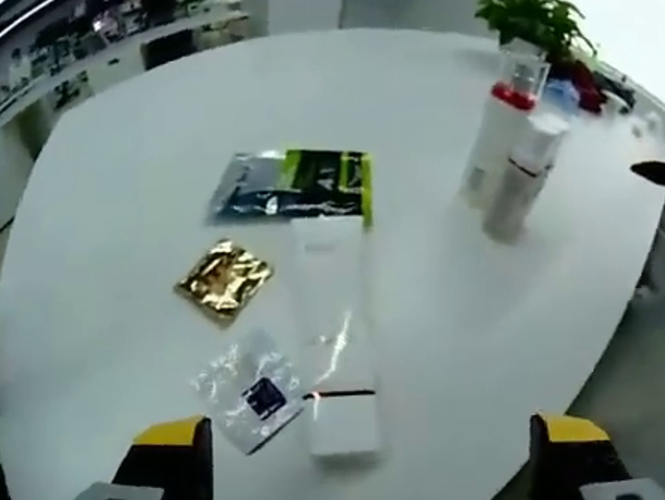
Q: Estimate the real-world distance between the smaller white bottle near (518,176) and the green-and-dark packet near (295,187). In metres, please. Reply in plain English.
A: The actual distance between the smaller white bottle near (518,176) and the green-and-dark packet near (295,187) is close to 0.206 metres.
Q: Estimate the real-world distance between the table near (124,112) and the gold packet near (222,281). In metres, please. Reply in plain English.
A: The actual distance between the table near (124,112) and the gold packet near (222,281) is close to 0.547 metres.
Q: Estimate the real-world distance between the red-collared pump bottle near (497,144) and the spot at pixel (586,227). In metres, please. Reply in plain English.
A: The actual distance between the red-collared pump bottle near (497,144) and the spot at pixel (586,227) is close to 0.183 metres.
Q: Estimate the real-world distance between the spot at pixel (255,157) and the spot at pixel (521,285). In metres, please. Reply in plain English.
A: The actual distance between the spot at pixel (255,157) and the spot at pixel (521,285) is close to 0.311 metres.
